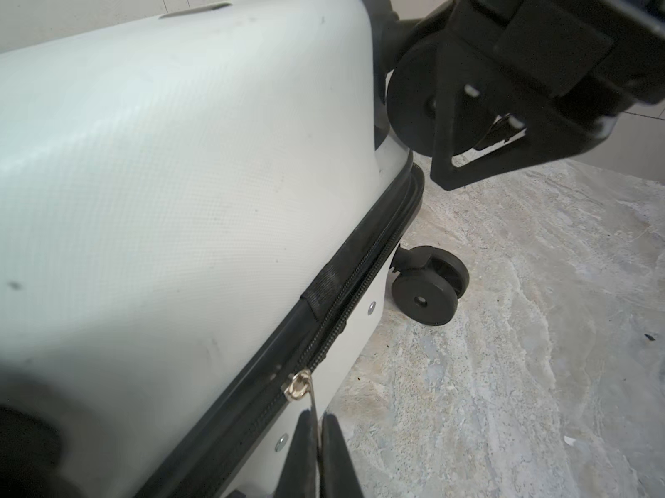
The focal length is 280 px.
[request] Estimate how far from the lens pixel (166, 247) is. [cm]
[reply] 6.7 centimetres
[request] Give an estimate of the distance between pixel (639, 241) and pixel (576, 430). [cm]
[reply] 24.2 centimetres
[request] In this picture, how far from the camera is pixel (576, 430) in cm?
[reply] 21.1 centimetres
[request] camera distance: pixel (249, 211) less than pixel (350, 58)? Return a boolean.
[reply] True
[request] distance camera pixel (639, 241)
[cm]
[reply] 33.5 centimetres
[request] quick q: pixel (558, 324) under 61 centimetres from the cam? Return a boolean.
[reply] True
[request] Pixel (166, 247) is how far from pixel (249, 211) in cm?
[reply] 2.7 centimetres
[request] Work out how far pixel (277, 302) is from the camera's viewpoint. [cm]
[reply] 10.6 centimetres
